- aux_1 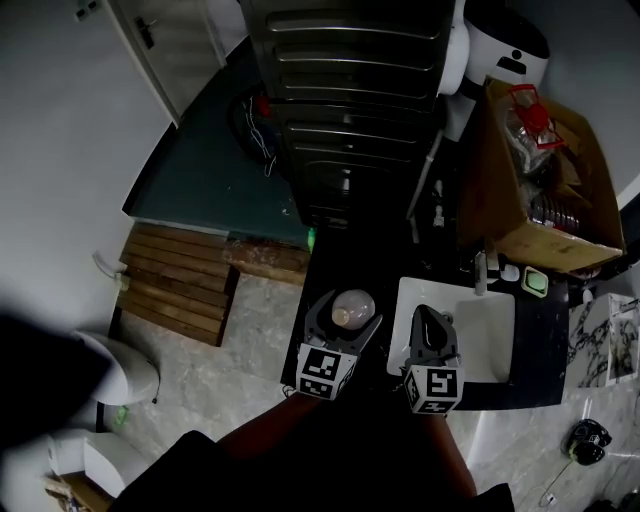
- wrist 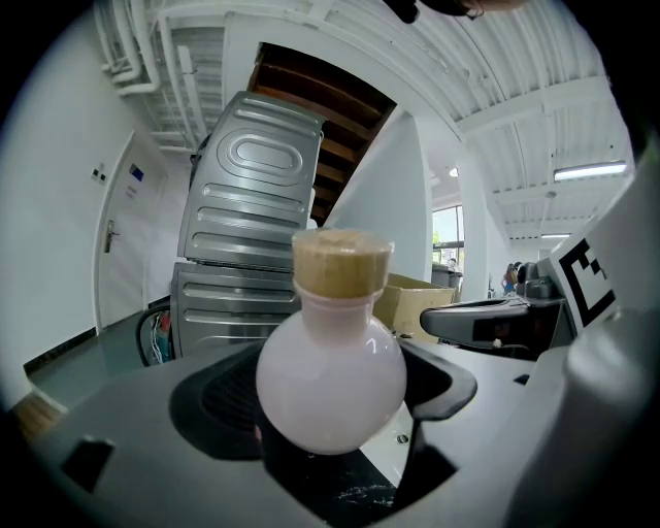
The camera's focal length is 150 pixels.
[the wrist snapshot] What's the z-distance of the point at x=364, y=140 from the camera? around 1316 millimetres
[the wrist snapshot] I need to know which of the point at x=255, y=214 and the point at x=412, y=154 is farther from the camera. the point at x=412, y=154
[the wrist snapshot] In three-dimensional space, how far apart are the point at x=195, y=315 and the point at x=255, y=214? around 425 millimetres
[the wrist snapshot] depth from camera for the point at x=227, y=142 around 449 millimetres
